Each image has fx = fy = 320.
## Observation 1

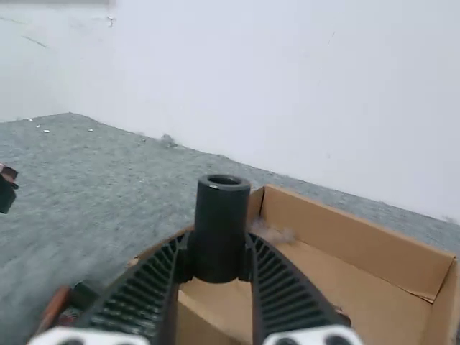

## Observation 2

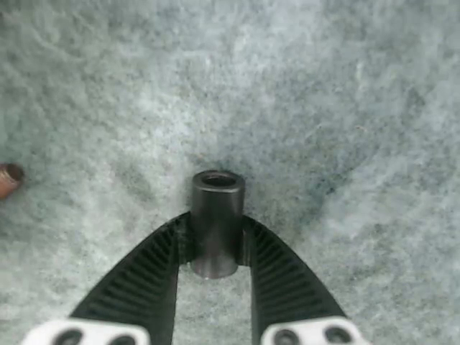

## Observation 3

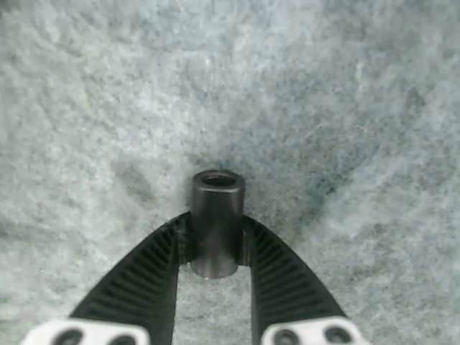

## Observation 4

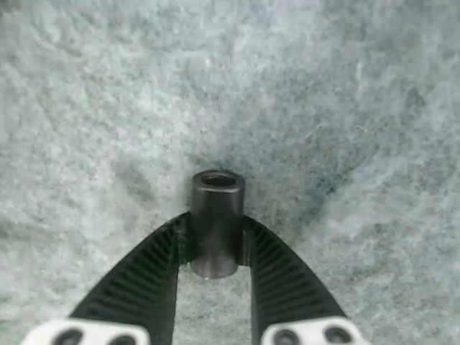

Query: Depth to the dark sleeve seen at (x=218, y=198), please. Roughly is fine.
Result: 4 in
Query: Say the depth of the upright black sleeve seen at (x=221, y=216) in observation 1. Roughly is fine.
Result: 4 in
